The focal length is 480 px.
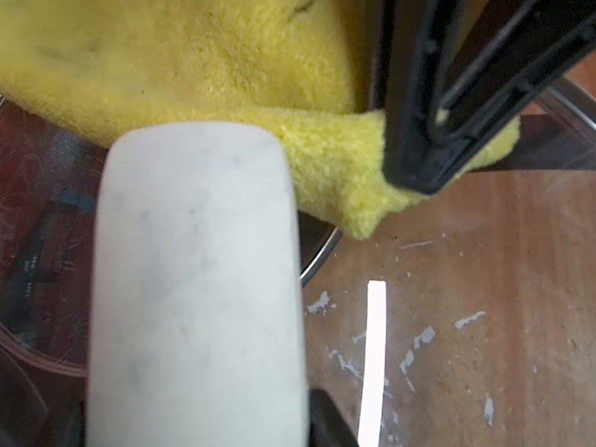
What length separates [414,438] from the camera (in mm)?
312

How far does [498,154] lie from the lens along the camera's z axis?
0.426 feet

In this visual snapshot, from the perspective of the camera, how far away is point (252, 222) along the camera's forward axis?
9.2cm

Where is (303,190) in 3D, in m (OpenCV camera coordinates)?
(0.000, -0.008, 0.121)

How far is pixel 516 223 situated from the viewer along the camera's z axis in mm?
352

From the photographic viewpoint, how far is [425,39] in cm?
10.4

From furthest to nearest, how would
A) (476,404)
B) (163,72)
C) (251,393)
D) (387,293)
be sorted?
(387,293) → (476,404) → (163,72) → (251,393)

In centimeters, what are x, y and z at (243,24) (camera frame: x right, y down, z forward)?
(-1.6, -5.3, 13.1)

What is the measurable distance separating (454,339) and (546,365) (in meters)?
0.045

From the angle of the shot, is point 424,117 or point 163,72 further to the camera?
point 163,72

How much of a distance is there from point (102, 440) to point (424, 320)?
0.912ft

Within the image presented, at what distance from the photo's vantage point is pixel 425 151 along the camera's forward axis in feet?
0.387

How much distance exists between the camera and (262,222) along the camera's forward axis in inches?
3.66

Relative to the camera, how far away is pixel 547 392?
31.4cm

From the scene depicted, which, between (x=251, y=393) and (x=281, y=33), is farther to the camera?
(x=281, y=33)

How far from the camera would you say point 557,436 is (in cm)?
30.6

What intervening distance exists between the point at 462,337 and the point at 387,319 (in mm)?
42

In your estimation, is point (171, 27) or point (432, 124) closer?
point (432, 124)

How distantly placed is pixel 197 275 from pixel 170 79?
2.78 inches

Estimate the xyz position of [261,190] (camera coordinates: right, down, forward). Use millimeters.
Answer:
(-7, -6, 94)

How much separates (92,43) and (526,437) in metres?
0.291

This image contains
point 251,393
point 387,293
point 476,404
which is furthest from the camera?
point 387,293

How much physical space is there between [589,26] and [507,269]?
9.52 inches
